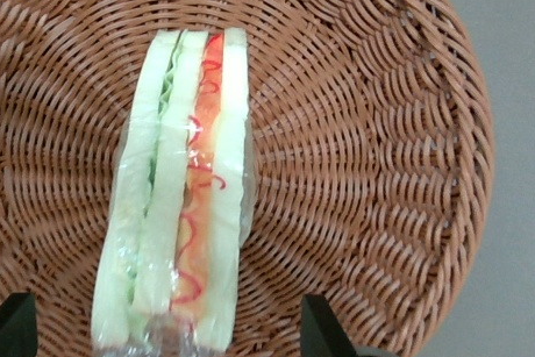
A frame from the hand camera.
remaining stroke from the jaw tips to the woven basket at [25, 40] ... 10 cm.
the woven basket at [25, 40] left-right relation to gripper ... Left.
